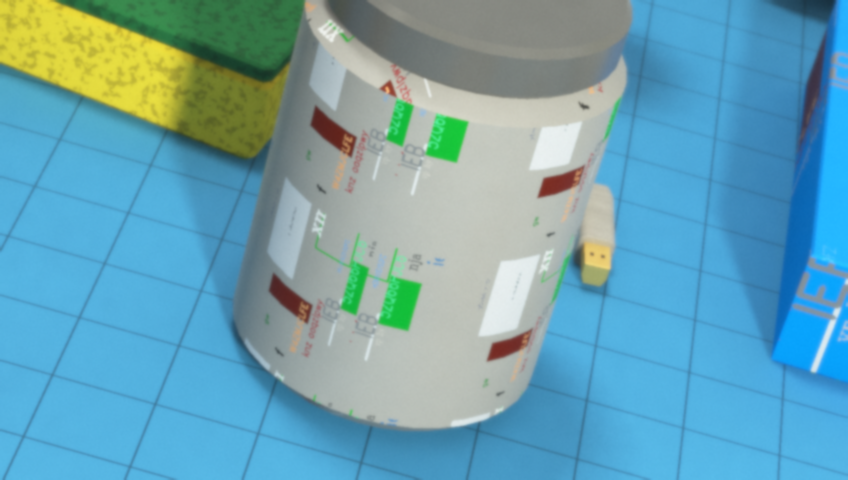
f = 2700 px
<question>From this vantage point, how far off is the plug at (596, 237)? [centimeters] No need to be exact.</question>
<answer>82 cm</answer>
<question>How far is the point at (587, 415) from where the picture was taken? [centimeters] No need to be exact.</question>
<answer>76 cm</answer>
<question>If you measured straight from the plug at (596, 237) to the point at (587, 415) with a ruler, what would you get? [centimeters] No need to be exact.</question>
<answer>8 cm</answer>
<question>I want to know how far the point at (281, 287) is from the camera. [centimeters] No need to be exact.</question>
<answer>72 cm</answer>
